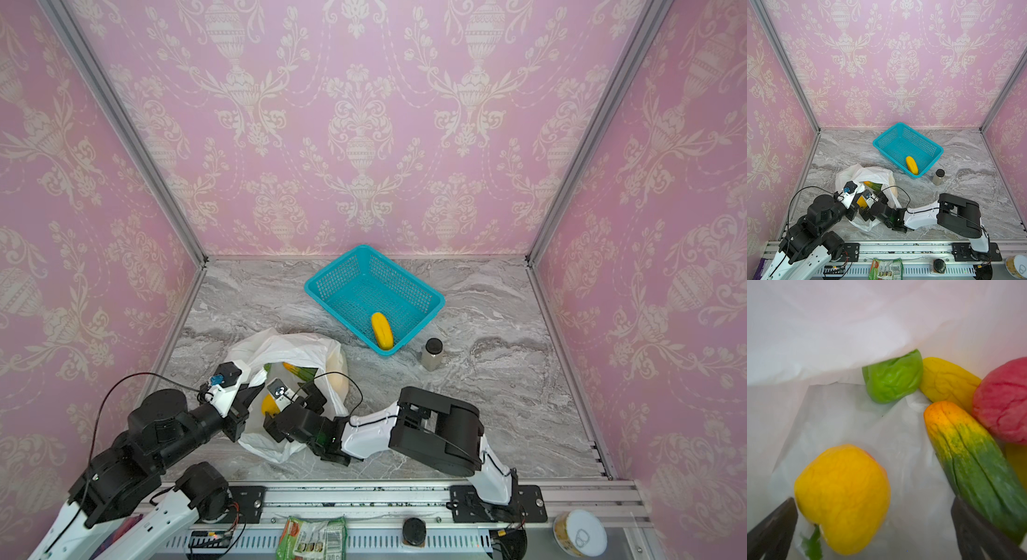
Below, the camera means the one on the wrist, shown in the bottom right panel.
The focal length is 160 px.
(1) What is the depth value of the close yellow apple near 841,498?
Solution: 9.2 centimeters
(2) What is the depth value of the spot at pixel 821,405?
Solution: 20.0 centimeters
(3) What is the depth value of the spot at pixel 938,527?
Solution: 14.0 centimeters
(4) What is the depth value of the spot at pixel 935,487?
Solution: 15.6 centimeters
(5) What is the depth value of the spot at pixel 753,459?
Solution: 15.0 centimeters
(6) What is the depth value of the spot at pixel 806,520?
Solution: 9.7 centimeters
